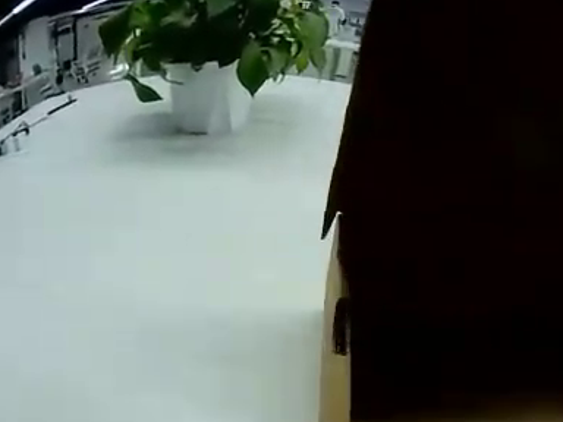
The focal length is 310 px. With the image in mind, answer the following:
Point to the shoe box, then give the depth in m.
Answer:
(502, 419), 0.122 m

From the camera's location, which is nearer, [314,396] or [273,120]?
[314,396]

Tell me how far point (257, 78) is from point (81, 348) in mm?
352

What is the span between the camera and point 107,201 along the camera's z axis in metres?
0.349

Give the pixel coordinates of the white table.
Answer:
[104,302]

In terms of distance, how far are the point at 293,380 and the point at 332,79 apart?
332.5cm

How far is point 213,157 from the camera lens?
0.436 m

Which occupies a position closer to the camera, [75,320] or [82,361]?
[82,361]

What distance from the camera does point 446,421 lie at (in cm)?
13.0

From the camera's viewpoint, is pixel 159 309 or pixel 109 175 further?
pixel 109 175

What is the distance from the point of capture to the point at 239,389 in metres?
0.175

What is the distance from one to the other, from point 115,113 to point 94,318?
0.606 meters

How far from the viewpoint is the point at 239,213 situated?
0.328 m

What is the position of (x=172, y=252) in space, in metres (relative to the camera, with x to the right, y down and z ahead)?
(-0.104, 0.034, 0.277)

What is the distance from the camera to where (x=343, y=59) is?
301.9 centimetres

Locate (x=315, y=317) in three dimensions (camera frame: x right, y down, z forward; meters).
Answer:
(0.026, 0.081, 0.224)

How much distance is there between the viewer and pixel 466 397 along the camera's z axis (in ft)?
0.462

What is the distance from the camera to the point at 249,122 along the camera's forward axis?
559 mm

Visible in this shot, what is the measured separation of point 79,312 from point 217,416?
6.11 inches
